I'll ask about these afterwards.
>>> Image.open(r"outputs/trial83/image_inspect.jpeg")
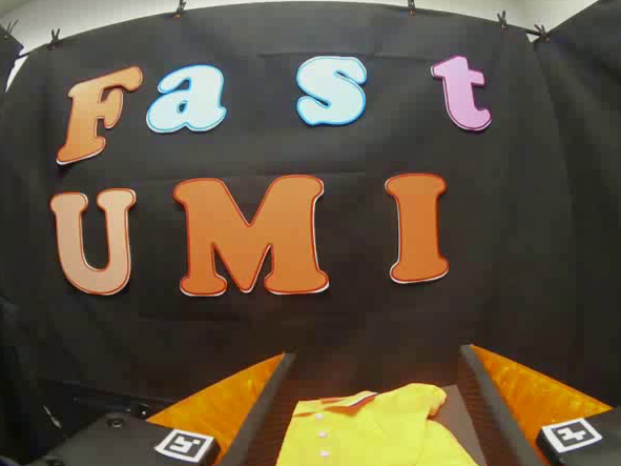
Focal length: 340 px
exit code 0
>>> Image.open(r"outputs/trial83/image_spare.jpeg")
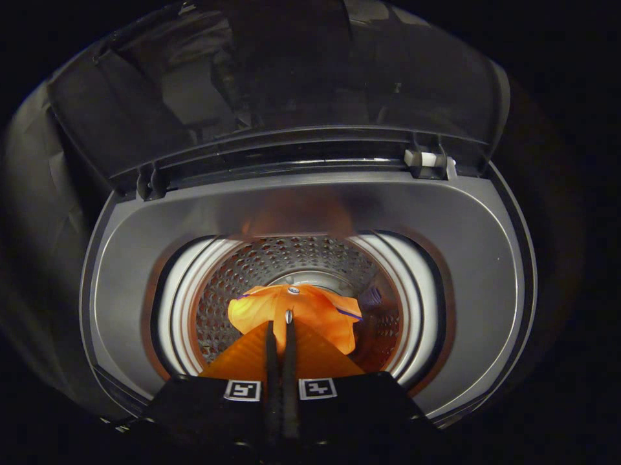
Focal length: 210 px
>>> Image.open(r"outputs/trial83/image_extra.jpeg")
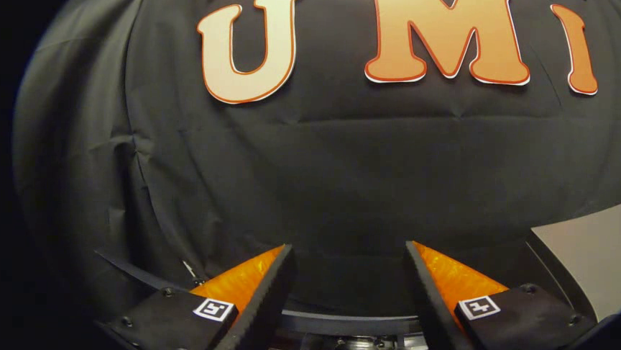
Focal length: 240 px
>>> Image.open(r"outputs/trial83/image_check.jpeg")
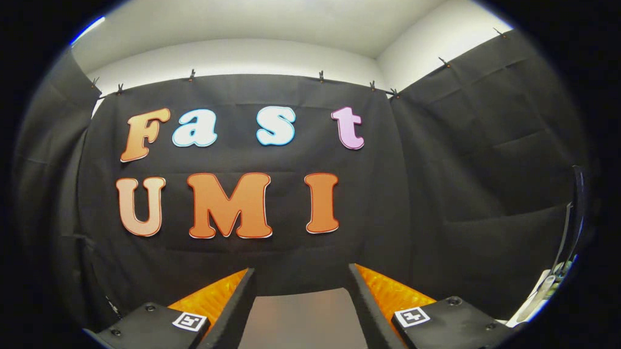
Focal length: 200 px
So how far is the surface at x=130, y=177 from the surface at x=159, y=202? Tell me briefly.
Somewhere around 24.2cm.
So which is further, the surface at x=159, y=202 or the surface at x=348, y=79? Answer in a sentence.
The surface at x=348, y=79 is farther.
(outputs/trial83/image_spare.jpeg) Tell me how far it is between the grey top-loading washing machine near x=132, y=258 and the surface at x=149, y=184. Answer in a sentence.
It's about 7.0cm.
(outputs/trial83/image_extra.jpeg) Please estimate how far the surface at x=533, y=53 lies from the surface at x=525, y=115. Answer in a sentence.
The distance is about 16.9cm.
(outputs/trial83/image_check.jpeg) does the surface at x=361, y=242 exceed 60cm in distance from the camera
Yes.
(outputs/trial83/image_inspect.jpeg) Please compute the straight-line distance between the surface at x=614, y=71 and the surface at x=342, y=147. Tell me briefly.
Somewhere around 91.1cm.
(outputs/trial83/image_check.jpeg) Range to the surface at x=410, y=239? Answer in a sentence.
Its depth is about 96.8cm.
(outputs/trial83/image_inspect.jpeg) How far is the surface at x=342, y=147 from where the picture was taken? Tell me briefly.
Looks like 87.9cm.
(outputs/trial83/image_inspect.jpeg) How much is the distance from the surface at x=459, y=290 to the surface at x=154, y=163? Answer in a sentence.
It's about 92.3cm.
